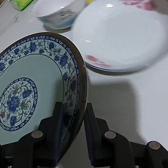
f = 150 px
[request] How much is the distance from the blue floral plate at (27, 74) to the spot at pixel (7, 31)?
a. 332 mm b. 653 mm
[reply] a. 332 mm
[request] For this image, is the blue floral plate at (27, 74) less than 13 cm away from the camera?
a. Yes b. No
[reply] b. No
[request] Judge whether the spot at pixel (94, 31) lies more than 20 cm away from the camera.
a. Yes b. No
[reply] a. Yes
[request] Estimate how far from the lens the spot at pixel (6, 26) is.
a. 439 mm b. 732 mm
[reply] a. 439 mm
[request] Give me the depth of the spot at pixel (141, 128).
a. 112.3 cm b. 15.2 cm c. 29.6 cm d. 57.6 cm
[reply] b. 15.2 cm
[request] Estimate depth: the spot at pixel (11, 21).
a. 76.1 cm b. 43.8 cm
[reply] b. 43.8 cm
